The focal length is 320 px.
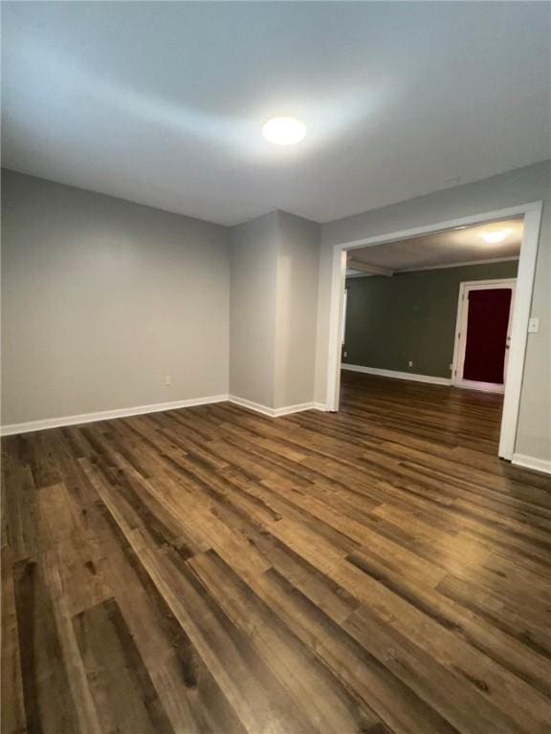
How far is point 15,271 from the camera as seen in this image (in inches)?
123

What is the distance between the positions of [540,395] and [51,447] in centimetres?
437

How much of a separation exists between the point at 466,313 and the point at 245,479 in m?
6.11

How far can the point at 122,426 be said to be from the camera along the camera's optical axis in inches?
141

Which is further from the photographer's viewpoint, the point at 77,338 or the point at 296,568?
the point at 77,338

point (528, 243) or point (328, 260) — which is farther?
point (328, 260)

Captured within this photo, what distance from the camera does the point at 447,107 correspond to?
2008 mm

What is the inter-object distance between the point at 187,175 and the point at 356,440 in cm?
312

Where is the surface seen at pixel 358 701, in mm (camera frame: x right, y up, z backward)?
(265, -1072, -1021)

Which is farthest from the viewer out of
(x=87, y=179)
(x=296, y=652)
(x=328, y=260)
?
(x=328, y=260)

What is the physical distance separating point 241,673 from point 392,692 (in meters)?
0.51

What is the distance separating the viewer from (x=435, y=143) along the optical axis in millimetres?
2393

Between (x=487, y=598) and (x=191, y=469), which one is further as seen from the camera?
(x=191, y=469)

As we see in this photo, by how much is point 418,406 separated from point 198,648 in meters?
4.54

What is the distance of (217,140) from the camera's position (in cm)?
241

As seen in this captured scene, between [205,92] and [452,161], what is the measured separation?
2021 millimetres

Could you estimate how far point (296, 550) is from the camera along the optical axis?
170cm

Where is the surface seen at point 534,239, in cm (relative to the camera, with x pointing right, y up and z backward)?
(217, 107, -267)

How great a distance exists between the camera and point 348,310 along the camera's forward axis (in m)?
8.48

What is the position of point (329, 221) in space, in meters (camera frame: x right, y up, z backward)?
(0.71, 1.92, -4.20)

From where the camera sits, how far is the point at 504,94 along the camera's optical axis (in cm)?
188

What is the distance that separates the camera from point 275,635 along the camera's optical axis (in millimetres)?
1240

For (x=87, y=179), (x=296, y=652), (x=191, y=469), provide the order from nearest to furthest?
(x=296, y=652) < (x=191, y=469) < (x=87, y=179)
